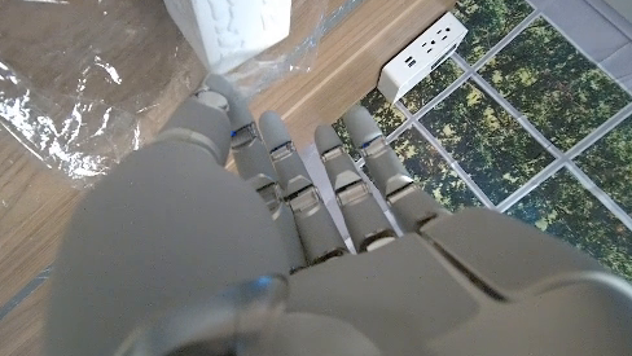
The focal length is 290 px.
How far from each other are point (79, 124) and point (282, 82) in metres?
0.192

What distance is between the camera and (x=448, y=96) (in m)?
0.548

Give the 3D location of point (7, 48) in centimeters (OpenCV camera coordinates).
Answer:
(-14.5, -5.6, 12.5)

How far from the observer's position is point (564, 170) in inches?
19.48

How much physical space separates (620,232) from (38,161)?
0.709m

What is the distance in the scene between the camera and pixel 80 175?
216 mm

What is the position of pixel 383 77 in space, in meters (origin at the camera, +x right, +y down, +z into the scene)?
(0.113, -0.157, 0.504)

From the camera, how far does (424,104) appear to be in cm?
55.1

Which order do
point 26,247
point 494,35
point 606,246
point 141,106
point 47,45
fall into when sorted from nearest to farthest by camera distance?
point 47,45, point 141,106, point 26,247, point 606,246, point 494,35

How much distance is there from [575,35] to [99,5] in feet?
2.190

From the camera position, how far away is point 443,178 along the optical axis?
20.50 inches

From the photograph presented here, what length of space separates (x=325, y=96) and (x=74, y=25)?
32.4 centimetres

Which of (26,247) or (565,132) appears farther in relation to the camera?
(565,132)

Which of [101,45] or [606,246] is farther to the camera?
[606,246]

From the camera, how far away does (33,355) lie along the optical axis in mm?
434

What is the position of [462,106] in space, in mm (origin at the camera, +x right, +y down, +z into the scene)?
(260, -116, 541)

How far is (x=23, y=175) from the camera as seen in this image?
180 millimetres

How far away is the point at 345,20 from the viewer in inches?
12.12

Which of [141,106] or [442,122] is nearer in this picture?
[141,106]

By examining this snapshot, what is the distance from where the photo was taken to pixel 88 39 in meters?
0.147

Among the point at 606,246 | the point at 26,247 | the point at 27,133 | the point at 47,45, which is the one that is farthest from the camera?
the point at 606,246

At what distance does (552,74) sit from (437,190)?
0.848 ft

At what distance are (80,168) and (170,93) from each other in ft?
0.291
